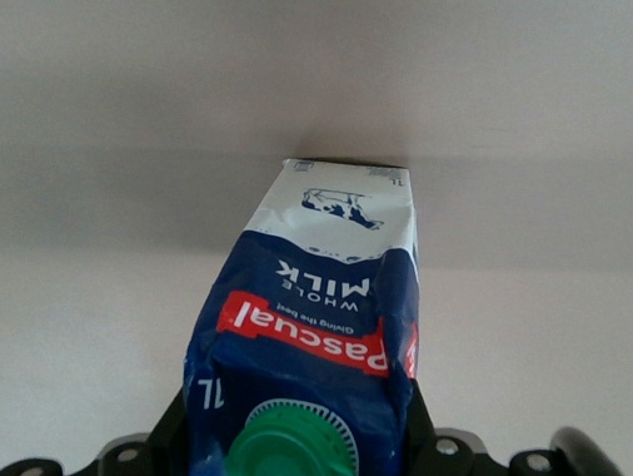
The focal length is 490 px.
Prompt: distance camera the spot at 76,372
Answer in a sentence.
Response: The camera is separated from the spot at 76,372 by 434 millimetres.

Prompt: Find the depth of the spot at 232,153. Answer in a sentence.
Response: Seen from the camera, the spot at 232,153 lies at a depth of 288 millimetres.

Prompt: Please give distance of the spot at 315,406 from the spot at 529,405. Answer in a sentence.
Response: The spot at 315,406 and the spot at 529,405 sit about 314 millimetres from each other.

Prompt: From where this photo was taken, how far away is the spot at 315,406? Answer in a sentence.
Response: From where the picture was taken, the spot at 315,406 is about 135 millimetres away.

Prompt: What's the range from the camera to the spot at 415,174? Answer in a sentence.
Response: As far as I can tell, the spot at 415,174 is 280 millimetres from the camera.

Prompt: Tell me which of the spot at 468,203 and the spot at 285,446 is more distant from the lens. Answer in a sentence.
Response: Of the two, the spot at 468,203 and the spot at 285,446, the farther is the spot at 468,203.

